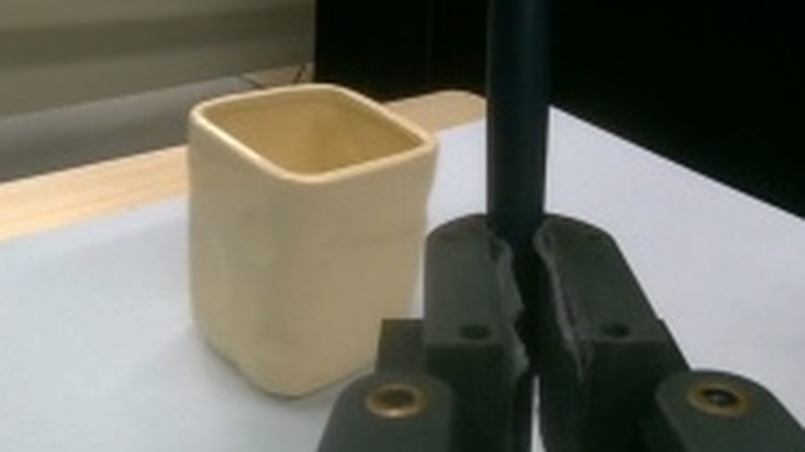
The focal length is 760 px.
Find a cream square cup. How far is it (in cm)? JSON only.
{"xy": [288, 240], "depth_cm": 28.1}
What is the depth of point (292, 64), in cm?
192.9
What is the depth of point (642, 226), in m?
0.529
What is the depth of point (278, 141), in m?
0.347
